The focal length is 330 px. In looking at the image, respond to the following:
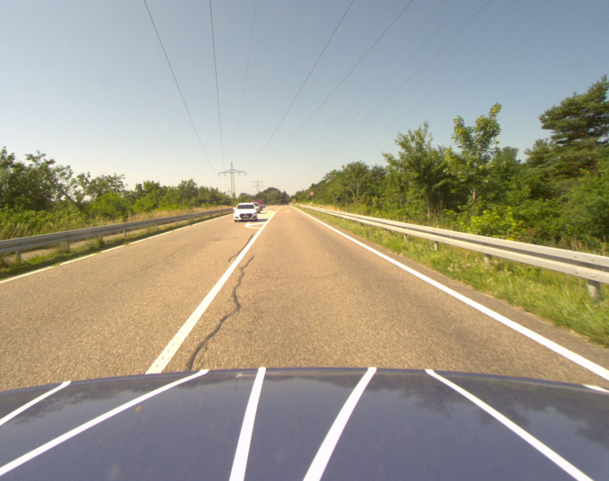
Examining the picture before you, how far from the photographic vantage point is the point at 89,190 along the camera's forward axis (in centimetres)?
3176

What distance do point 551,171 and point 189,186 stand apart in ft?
197

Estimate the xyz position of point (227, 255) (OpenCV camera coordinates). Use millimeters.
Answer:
(-2463, 462, 10021)

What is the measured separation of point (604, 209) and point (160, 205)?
34.5m

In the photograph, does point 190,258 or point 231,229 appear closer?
point 190,258

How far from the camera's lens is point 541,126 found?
36.3 m

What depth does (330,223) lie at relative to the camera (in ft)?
71.9

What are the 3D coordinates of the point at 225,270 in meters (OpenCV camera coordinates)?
(-1.98, 0.73, 7.87)

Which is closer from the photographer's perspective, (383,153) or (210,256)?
(210,256)

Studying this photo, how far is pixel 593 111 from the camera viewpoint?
33.6 metres

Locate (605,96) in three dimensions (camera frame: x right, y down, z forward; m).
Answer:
(28.70, -14.12, 34.36)

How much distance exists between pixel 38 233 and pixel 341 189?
1419 inches

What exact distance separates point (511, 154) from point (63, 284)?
39244 millimetres

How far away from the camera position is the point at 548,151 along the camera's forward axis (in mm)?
36742

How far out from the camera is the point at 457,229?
14.6m

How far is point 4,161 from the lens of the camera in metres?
19.6

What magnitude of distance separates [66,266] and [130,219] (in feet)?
51.4

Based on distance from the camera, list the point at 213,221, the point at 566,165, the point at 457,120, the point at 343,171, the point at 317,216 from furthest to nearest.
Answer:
the point at 343,171 → the point at 566,165 → the point at 317,216 → the point at 213,221 → the point at 457,120

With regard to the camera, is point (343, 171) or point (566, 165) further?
point (343, 171)

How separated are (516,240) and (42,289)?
41.8 ft

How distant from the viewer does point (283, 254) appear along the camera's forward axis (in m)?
10.1

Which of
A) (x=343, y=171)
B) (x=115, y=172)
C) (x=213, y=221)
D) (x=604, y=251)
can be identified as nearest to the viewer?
(x=604, y=251)

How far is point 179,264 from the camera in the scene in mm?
8719
